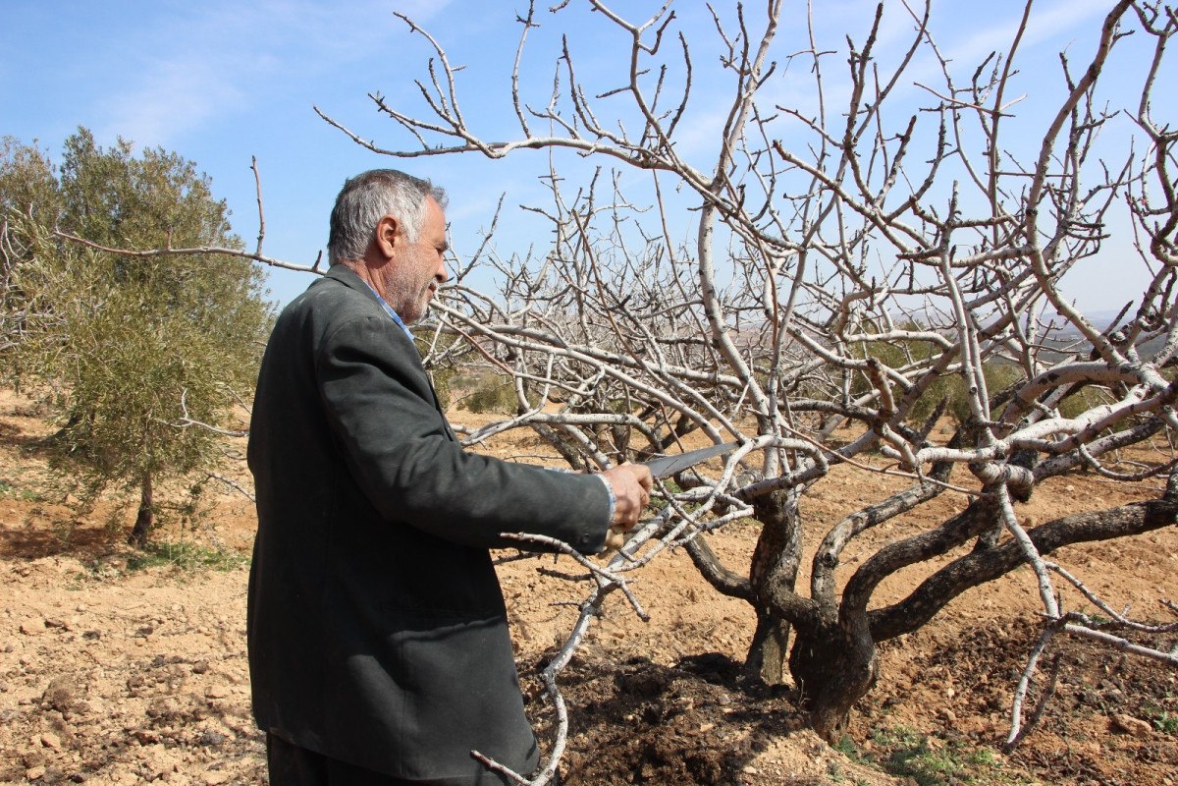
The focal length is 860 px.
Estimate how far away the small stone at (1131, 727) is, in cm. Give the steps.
Endpoints: (1110, 720), (1153, 731)
Physical size ≈ 20.6 cm
Size in the image = √((1153 − 1110)² + (731 − 720)²) = 44 px
Distance = focal length × physical size / size in the image = 860 × 20.6 / 44 = 402.6 cm
